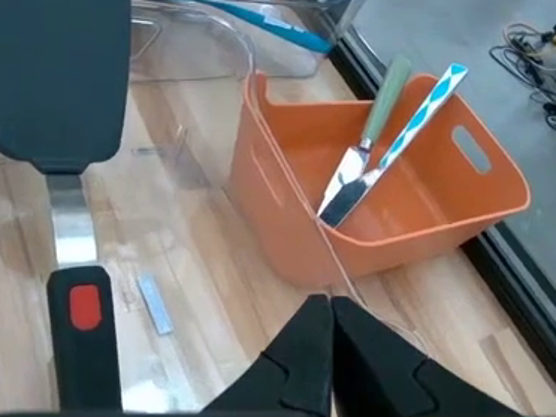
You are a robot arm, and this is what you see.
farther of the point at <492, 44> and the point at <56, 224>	point at <492, 44>
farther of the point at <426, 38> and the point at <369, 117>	point at <426, 38>
